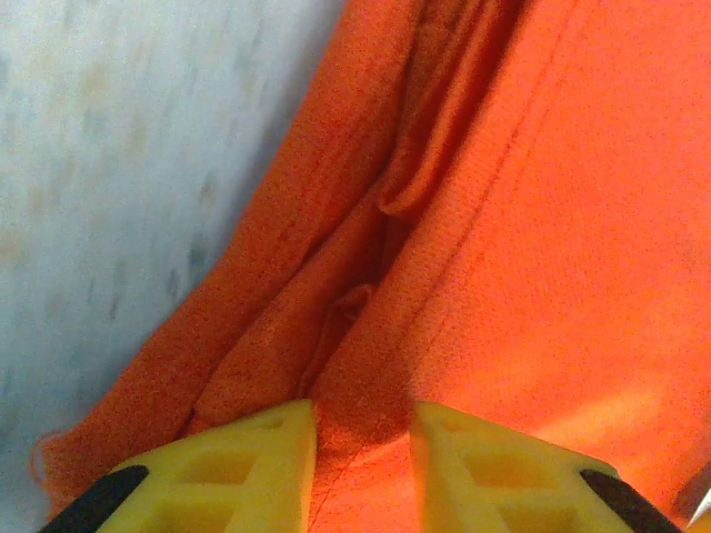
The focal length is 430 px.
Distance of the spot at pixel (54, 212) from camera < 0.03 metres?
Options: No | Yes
No
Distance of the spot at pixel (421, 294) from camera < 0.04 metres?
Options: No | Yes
No
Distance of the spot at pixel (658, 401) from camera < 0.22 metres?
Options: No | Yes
Yes
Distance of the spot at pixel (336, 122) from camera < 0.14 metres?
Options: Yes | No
Yes
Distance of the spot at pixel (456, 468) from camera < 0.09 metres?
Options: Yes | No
Yes
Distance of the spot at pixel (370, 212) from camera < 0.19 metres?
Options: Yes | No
Yes
